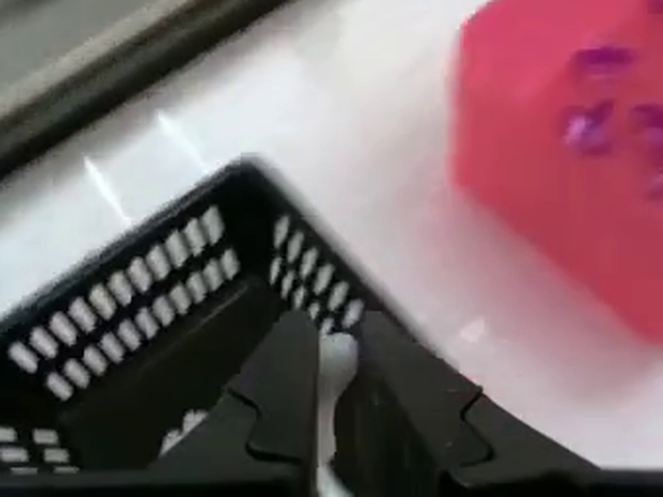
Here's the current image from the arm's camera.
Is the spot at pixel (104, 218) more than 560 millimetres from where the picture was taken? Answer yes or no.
no

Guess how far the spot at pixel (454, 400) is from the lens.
Estimated at 7.5 centimetres.

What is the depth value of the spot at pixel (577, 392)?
Maybe 22.0 centimetres.

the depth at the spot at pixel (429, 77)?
The depth is 27.5 centimetres.

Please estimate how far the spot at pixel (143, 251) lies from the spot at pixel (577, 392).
Approximately 15.0 centimetres.

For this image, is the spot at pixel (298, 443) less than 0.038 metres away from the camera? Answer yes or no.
no

